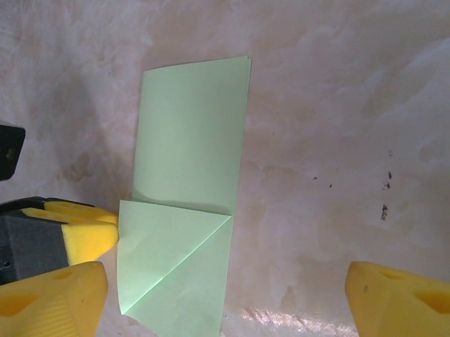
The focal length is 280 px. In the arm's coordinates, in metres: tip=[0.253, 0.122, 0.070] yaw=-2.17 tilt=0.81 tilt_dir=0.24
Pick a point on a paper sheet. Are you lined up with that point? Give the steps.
Paper sheet: at (191, 133)
Where the gripper would land, going straight down: (299, 245)
Gap right in the picture ≈ -0.074 m
Gap up in the picture ≈ 0.066 m
Picture right, in the arm's axes = (cos(yaw), sin(yaw)) = (cos(-2.17), sin(-2.17)) = (-0.564, -0.826)
Picture up, in the arm's axes = (-sin(yaw), cos(yaw)) = (0.826, -0.564)
Move = gap right × picture right + gap up × picture up = -0.074 × (-0.564, -0.826) + 0.066 × (0.826, -0.564) = (0.096, 0.024) m
Target = tip + move = (0.253, 0.122) + (0.096, 0.024) = (0.349, 0.146) m
Length of the move = √(0.096² + 0.024²) = 0.099 m
Lined up (within 0.02 m)? 0.099 ≥ 0.02, so no
